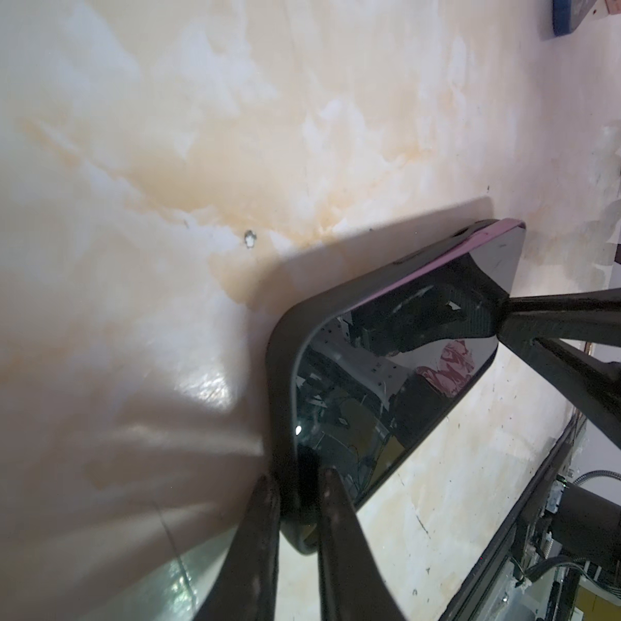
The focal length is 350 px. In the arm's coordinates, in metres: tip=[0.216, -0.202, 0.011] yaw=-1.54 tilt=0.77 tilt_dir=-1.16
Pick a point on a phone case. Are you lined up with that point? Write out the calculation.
Phone case: pixel (279, 387)
Spot straight below the gripper: (291, 497)
Offset right in the picture ≈ -0.005 m
Offset up in the picture ≈ 0.032 m
Picture right, in the arm's axes = (cos(yaw), sin(yaw)) = (cos(-1.54), sin(-1.54)) = (0.031, -1.000)
Picture up, in the arm's axes = (-sin(yaw), cos(yaw)) = (1.000, 0.031)
Move = offset right × picture right + offset up × picture up = -0.005 × (0.031, -1.000) + 0.032 × (1.000, 0.031) = (0.032, 0.006) m
Goal = tip + move = (0.216, -0.202) + (0.032, 0.006) = (0.248, -0.196) m
Distance to move = √(0.032² + 0.006²) = 0.033 m
Lined up (within 0.02 m)? 0.033 ≥ 0.02, so no
